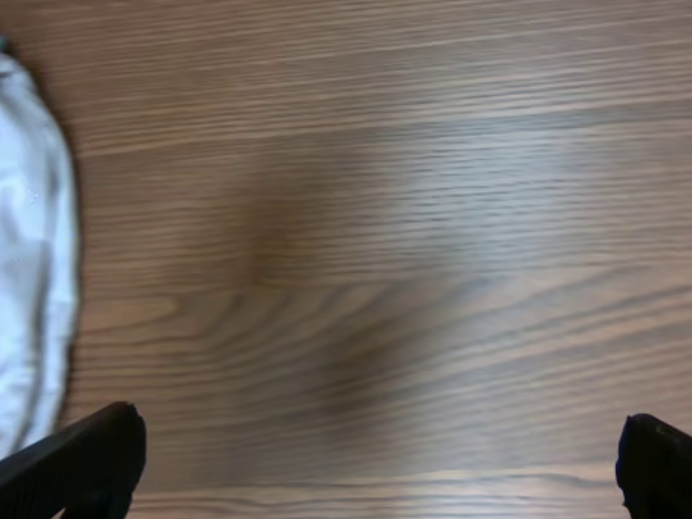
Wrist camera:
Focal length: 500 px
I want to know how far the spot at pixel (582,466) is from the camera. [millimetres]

292 millimetres

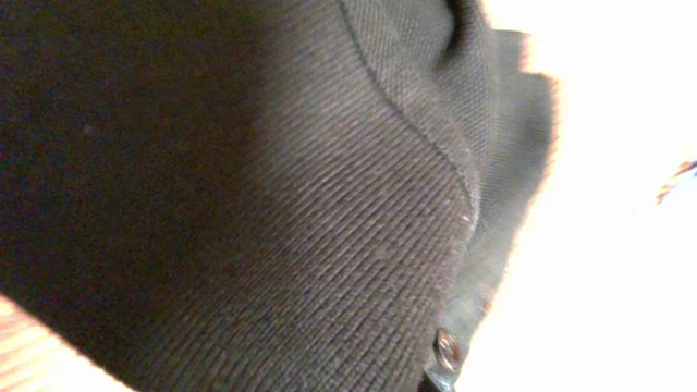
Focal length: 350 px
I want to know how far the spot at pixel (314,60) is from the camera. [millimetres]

85 millimetres

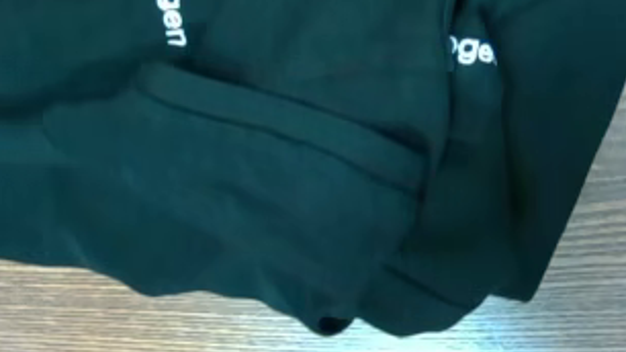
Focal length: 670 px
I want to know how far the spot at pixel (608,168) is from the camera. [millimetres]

274 millimetres

